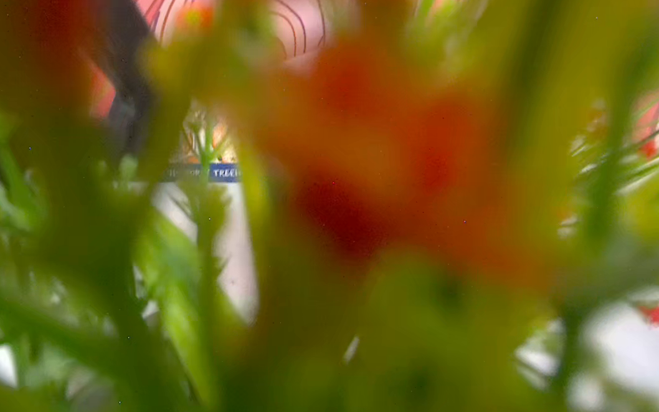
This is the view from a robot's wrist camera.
**Question:** What distance separates the surface at (92, 83) from the camera?
**Answer:** 42 mm

**Question:** What distance separates the surface at (426, 400) from the camera?
**Answer:** 53 mm

**Question:** What distance separates the surface at (341, 31) from the camera?
**Answer:** 47 mm

**Question:** What distance separates the surface at (406, 33) from the camera?
**Answer:** 48 mm

**Question:** What distance separates the surface at (9, 232) from the camera?
**Answer:** 40 mm

**Question:** What distance separates the surface at (607, 134) from the camera?
**Answer:** 57 mm

**Question:** What depth does the camera see the surface at (466, 42) at?
**Answer:** 49 mm

